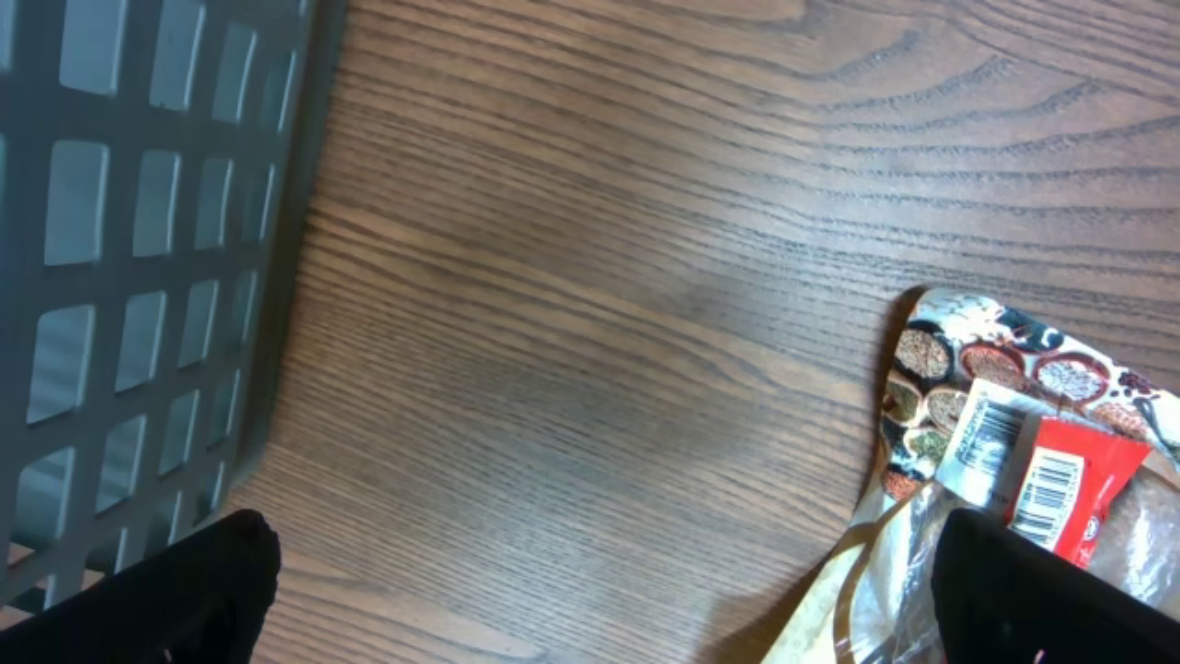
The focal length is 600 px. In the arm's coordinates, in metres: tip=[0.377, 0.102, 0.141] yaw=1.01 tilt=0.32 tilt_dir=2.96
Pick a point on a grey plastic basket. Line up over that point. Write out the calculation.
Grey plastic basket: at (150, 83)
Going straight down, the gripper lands at: (636, 361)
Gap right in the picture ≈ -0.105 m
Gap up in the picture ≈ 0.083 m
Picture right, in the arm's axes = (cos(yaw), sin(yaw)) = (cos(1.01), sin(1.01)) = (0.532, 0.847)
Picture up, in the arm's axes = (-sin(yaw), cos(yaw)) = (-0.847, 0.532)
Move = gap right × picture right + gap up × picture up = -0.105 × (0.532, 0.847) + 0.083 × (-0.847, 0.532) = (-0.126, -0.045) m
New position = tip + move = (0.377, 0.102) + (-0.126, -0.045) = (0.251, 0.057) m
Length of the move = √((-0.126)² + (-0.045)²) = 0.134 m
Lined up to begin with (within 0.02 m)? 0.134 ≥ 0.02, so no
